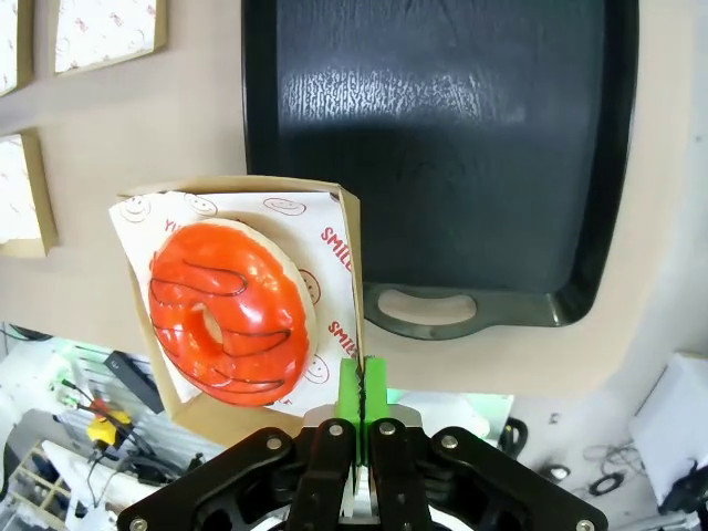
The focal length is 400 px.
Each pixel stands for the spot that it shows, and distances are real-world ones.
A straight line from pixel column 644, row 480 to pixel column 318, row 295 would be 2619 mm long.
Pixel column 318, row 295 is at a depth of 153 mm.
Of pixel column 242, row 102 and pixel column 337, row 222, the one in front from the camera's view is pixel column 337, row 222.
